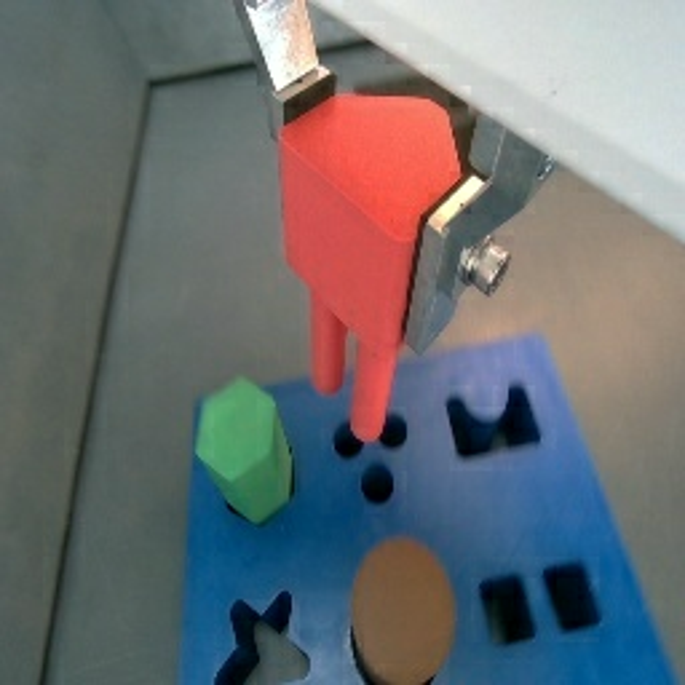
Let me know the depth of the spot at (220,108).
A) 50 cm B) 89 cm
A) 50 cm
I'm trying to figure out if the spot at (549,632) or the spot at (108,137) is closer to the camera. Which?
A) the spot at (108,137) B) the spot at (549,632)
B) the spot at (549,632)
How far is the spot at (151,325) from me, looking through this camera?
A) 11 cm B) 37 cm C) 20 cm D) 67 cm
B) 37 cm
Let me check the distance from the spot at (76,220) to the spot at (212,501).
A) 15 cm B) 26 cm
B) 26 cm
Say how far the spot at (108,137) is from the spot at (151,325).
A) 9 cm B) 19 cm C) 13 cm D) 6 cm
B) 19 cm
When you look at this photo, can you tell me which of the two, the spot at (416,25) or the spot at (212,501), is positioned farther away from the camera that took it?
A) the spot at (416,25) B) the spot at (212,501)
B) the spot at (212,501)
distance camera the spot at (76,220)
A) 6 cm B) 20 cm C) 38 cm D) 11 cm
C) 38 cm
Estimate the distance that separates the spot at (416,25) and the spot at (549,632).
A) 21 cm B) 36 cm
A) 21 cm
